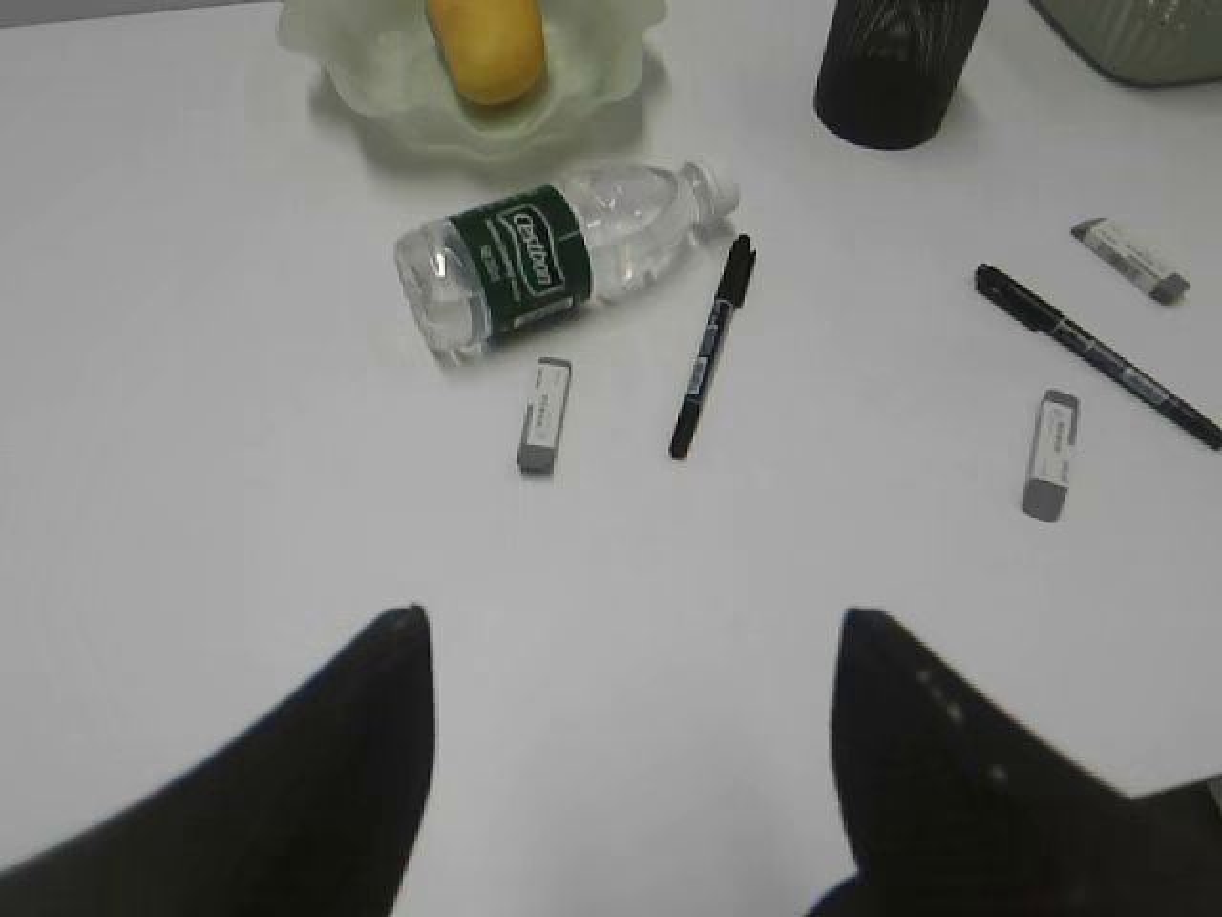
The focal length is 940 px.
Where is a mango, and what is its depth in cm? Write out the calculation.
Location: (489, 39)
Opposite edges: (443, 52), (545, 52)
Span in pixels = 545 − 443 = 102 px
Real span ≈ 5.5 cm
Distance = focal length × real span / span in pixels = 940 × 5.5 / 102 = 50.7 cm
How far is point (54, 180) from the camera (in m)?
0.51
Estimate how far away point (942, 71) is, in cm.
50.9
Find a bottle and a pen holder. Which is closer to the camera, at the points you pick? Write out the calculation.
Bottle: at (485, 272), depth ≈ 42.0 cm
Pen holder: at (898, 52), depth ≈ 49.9 cm
Depths: 42.0 < 49.9
Closer to the camera: bottle
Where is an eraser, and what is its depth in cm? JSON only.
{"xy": [554, 373], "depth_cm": 43.9}
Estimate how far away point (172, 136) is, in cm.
53.7
